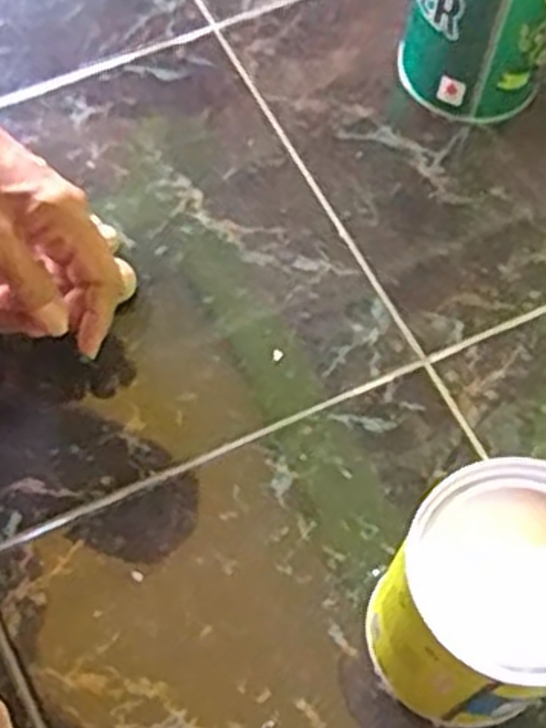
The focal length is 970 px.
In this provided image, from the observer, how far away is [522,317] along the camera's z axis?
2.088 ft

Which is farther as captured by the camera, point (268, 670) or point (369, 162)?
point (369, 162)

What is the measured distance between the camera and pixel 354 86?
725 millimetres

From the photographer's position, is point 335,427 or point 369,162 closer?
point 335,427

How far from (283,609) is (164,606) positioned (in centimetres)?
6.7

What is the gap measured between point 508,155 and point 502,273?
0.095m

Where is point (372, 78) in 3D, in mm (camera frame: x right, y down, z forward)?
(70, -196, 729)

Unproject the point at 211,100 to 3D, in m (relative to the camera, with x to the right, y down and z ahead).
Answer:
(-0.043, -0.178, 0.712)

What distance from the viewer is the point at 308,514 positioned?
1.832 feet

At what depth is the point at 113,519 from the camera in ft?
1.815

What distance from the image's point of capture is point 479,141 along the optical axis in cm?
70.6

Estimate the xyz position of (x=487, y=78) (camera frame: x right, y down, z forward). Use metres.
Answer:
(0.139, -0.181, 0.676)

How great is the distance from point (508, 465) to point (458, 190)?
0.928 feet

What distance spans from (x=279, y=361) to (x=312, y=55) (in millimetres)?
253

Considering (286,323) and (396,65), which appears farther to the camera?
(396,65)

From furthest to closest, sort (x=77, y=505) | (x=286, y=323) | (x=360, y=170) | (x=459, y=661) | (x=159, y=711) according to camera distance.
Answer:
(x=360, y=170)
(x=286, y=323)
(x=77, y=505)
(x=159, y=711)
(x=459, y=661)

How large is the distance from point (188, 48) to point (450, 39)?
18.4 centimetres

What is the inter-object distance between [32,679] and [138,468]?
138 millimetres

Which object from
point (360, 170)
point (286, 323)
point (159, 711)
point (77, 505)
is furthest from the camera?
point (360, 170)

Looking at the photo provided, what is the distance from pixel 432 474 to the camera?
0.576m

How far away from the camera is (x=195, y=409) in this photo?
1.949 ft

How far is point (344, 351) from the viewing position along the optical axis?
616 millimetres

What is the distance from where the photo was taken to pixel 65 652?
0.510 metres
